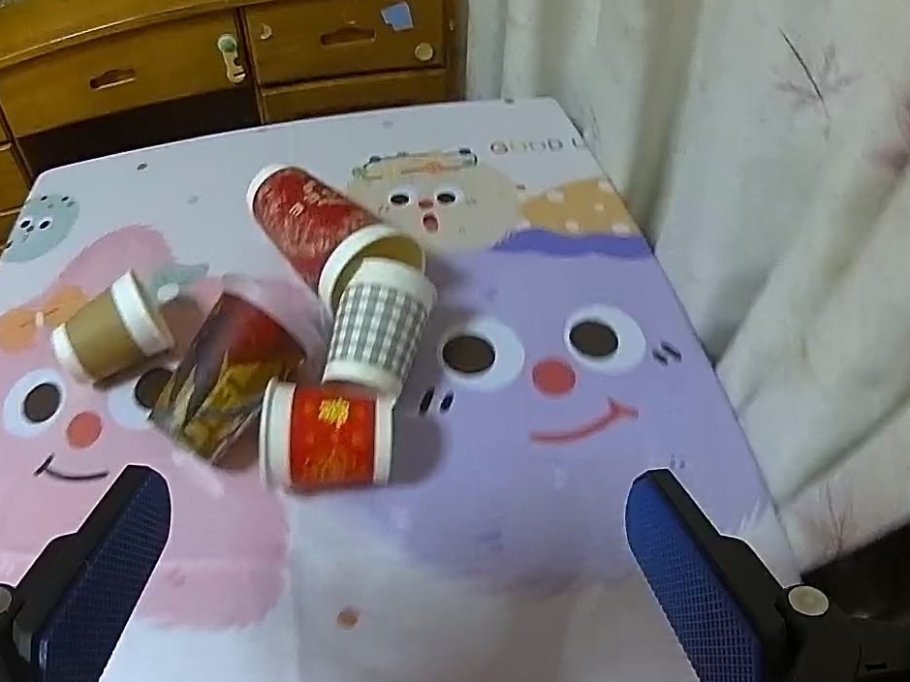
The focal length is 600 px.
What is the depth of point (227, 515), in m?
0.440
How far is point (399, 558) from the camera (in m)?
0.415
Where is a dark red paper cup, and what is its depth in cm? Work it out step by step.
Location: (316, 226)
Opposite edges: (291, 265), (358, 204)
Span in the image = √((358 - 291)² + (265 - 204)²) = 91 px
Actual span ≈ 8.3 cm
Depth = focal length × actual span / span in the image = 600 × 8.3 / 91 = 54.7 cm
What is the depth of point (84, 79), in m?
1.065
